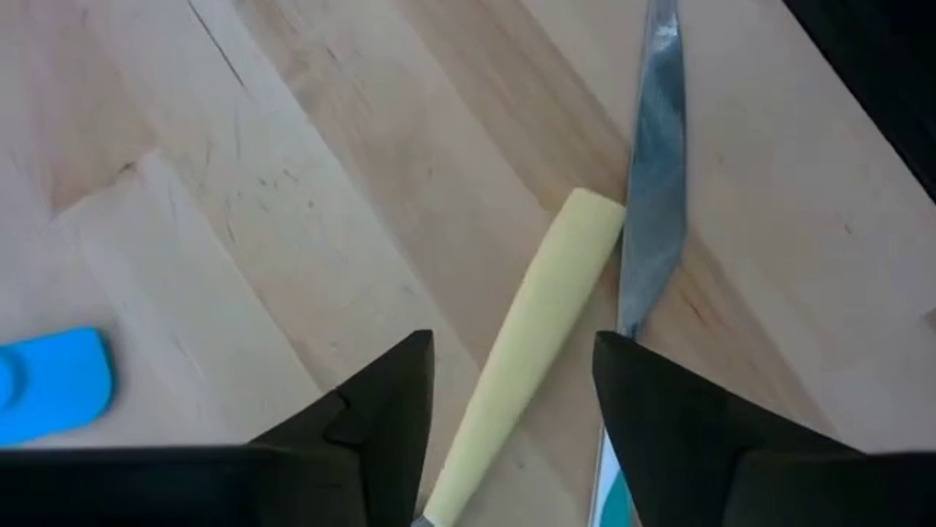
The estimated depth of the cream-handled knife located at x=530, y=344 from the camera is 140 mm.
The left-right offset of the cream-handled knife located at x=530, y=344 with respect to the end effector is 7 mm to the right.
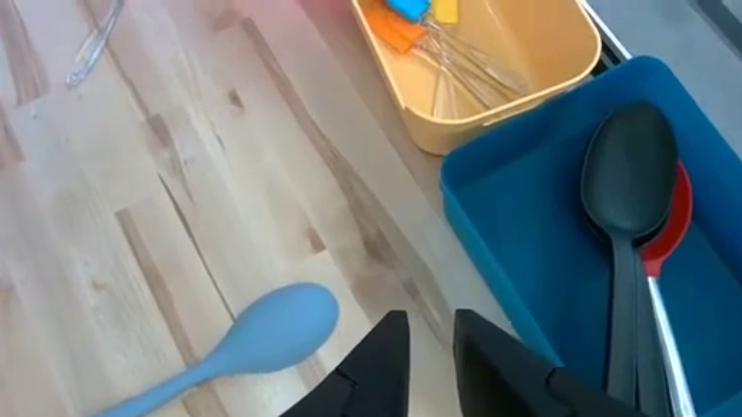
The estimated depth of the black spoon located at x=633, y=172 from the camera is 335 mm.
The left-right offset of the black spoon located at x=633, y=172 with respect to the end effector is 162 mm to the right.
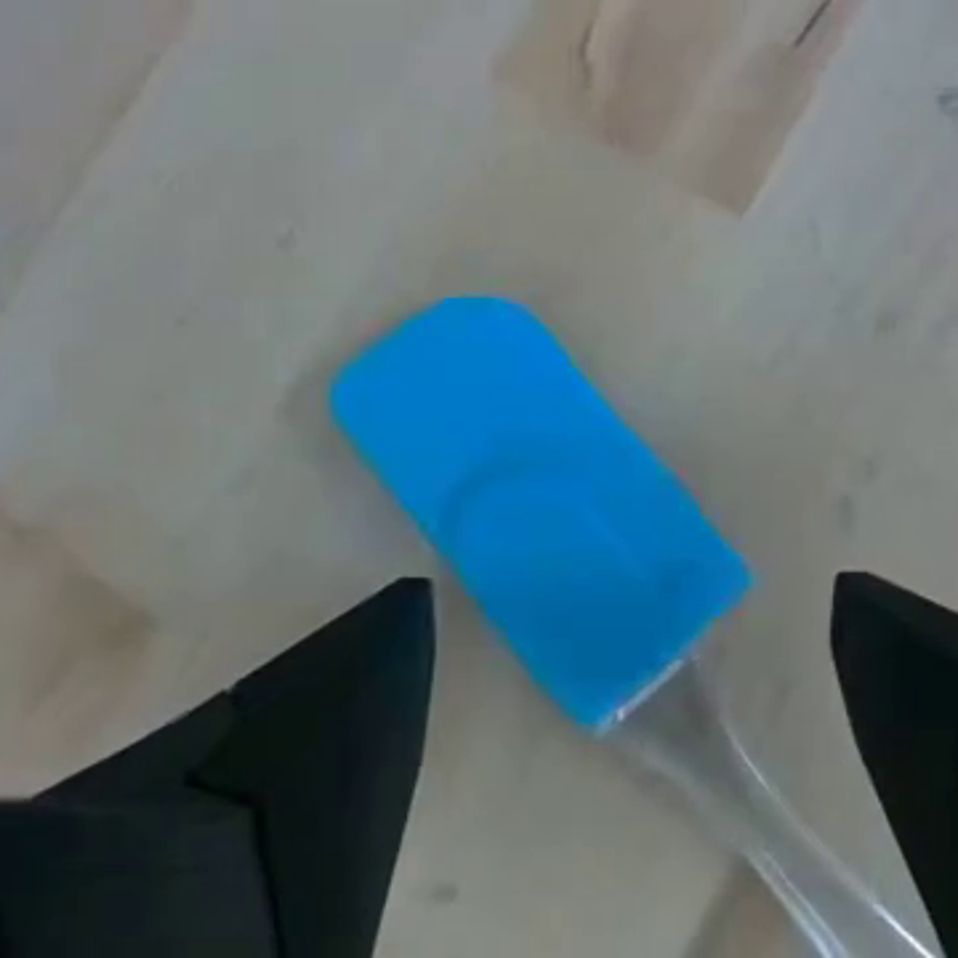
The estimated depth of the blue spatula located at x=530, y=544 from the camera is 119 mm.
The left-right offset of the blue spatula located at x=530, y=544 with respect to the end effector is 16 mm to the left.
